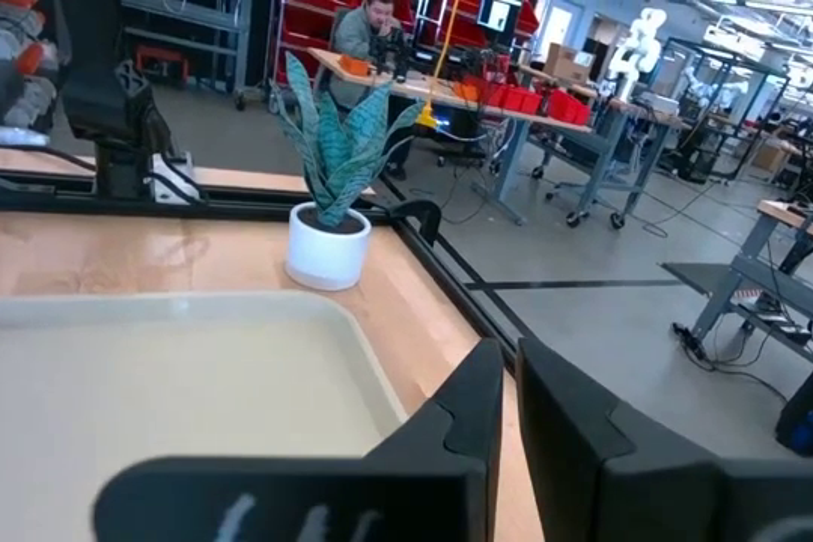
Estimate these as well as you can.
Looking at the image, does the beige tray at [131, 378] sit to the right of the end effector? Reply YES or NO.
Answer:
NO.
As the gripper's camera sees it, which way, up or down, to aim at the beige tray?
Answer:
Down.
Does the end effector need a leftward or rightward shift to align with the plant?
Answer:
Left.
gripper pushed 0.7 m where it points... still short of the plant? Reply YES or NO.
Answer:
NO.
Would the hand remain short of the beige tray following a 0.1 m forward move along its axis? Reply YES or NO.
Answer:
YES.
